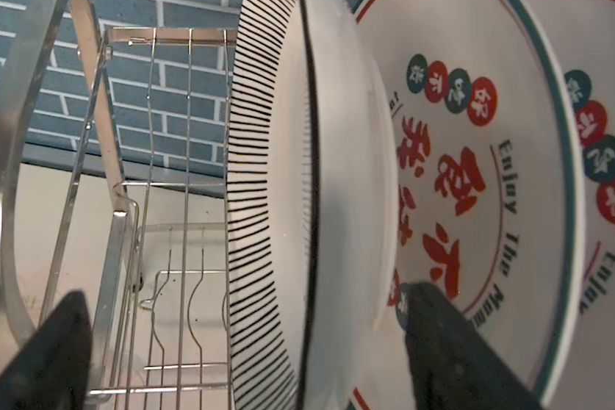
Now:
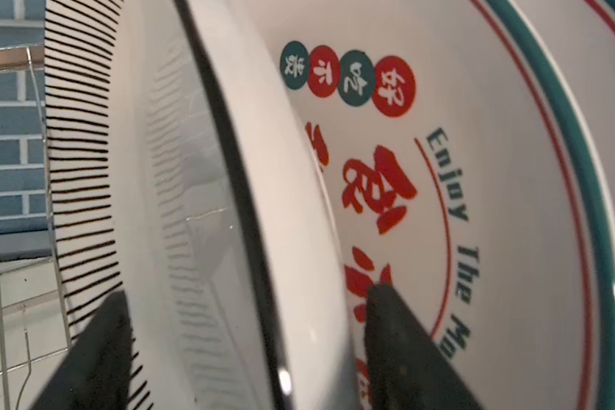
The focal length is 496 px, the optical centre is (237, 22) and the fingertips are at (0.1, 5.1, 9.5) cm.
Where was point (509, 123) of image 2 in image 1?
[543, 146]
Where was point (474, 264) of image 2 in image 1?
[514, 248]
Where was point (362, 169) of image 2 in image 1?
[451, 163]
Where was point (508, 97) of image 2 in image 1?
[543, 124]
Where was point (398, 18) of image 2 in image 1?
[483, 50]
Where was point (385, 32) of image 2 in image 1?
[475, 60]
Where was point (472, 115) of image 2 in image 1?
[529, 134]
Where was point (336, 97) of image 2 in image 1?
[442, 103]
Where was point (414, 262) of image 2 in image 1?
[475, 240]
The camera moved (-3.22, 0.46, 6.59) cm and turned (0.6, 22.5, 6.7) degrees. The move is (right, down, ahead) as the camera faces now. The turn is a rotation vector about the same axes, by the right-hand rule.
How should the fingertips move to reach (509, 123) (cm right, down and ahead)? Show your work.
Same point in image 1: (543, 146)
Lens distortion: small
Corrected for the turn = (543, 146) rotated by (-0.6, -22.5, -6.7) degrees = (328, 113)
Shift in x = 328 − 509 = -181 px
Pixels from centre = 328 − 237 = 91 px
Depth = (focal length × move right − pixels from centre × move ahead) / shift = (496 × (-3.22) − 91 × 6.59) / (-181) = (-1597.12 − 599.69) / (-181) = -2196.81 / (-181) = 12.1 cm
Right of the camera ≈ 6.6 cm
Down from the camera ≈ 2.3 cm
From the fingertips = (right, down, depth) − fingertips = (6.6, 2.3, 12.1) − (0.1, 5.1, 9.5) = (6.5, -2.8, 2.6) cm
Between the fingers? no
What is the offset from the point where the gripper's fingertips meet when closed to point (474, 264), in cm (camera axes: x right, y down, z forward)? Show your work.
Same point in image 1: (514, 248)
Lens distortion: small
Corrected for the turn = (514, 248) rotated by (-0.6, -22.5, -6.7) degrees = (317, 206)
Shift in x = 317 − 474 = -157 px
Pixels from centre = 317 − 237 = 80 px
Depth = (focal length × move right − pixels from centre × move ahead) / shift = (496 × (-3.22) − 80 × 6.59) / (-157) = (-1597.12 − 527.2) / (-157) = -2124.32 / (-157) = 13.5 cm
Right of the camera ≈ 6.5 cm
Down from the camera ≈ 6.2 cm
From the fingertips = (right, down, depth) − fingertips = (6.5, 6.2, 13.5) − (0.1, 5.1, 9.5) = (6.4, 1.1, 4.0) cm
Between the fingers? no
